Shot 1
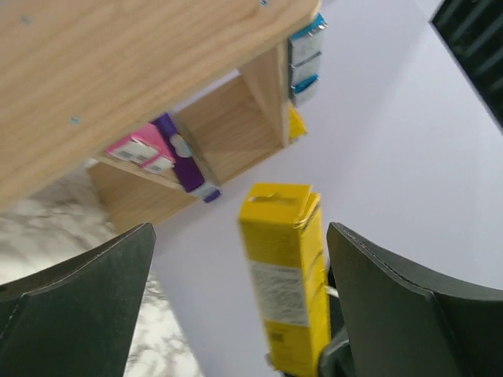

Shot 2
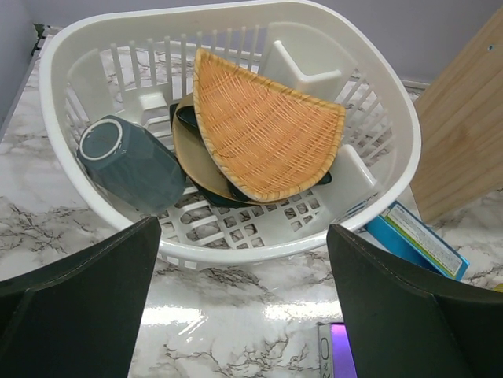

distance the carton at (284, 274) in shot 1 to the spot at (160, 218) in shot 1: 0.553 meters
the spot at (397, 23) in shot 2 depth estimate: 0.571 meters
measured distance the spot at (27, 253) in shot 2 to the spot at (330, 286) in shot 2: 0.387 meters
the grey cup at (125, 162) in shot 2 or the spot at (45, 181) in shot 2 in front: the grey cup at (125, 162) in shot 2
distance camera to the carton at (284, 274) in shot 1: 0.171 meters
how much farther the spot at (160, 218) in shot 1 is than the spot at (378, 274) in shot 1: 0.586 meters
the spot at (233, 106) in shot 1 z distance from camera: 0.686 meters
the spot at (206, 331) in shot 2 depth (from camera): 0.367 meters
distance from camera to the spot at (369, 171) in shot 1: 0.774 meters
